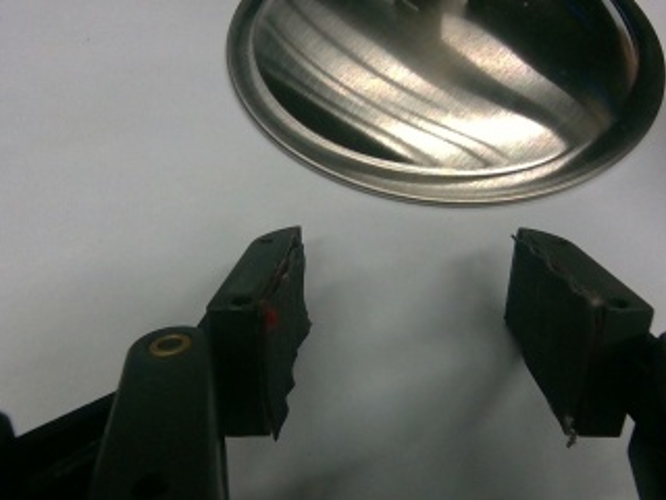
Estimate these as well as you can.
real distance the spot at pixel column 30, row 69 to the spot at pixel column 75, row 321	10.2cm
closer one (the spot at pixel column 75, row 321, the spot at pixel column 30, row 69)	the spot at pixel column 75, row 321
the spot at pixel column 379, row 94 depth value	13.6cm
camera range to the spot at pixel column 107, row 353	10.8cm
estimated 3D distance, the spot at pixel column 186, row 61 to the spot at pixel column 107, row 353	10.2cm
